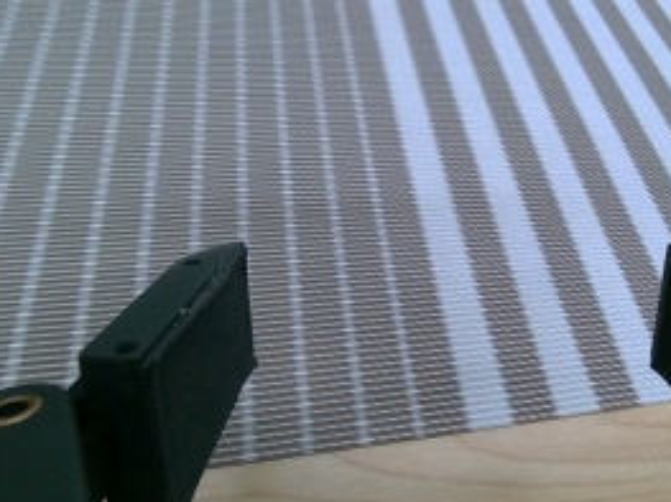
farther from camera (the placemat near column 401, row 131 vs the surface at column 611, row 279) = The placemat near column 401, row 131
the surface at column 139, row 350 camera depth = 6.8cm
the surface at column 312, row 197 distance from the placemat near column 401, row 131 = 4.0cm
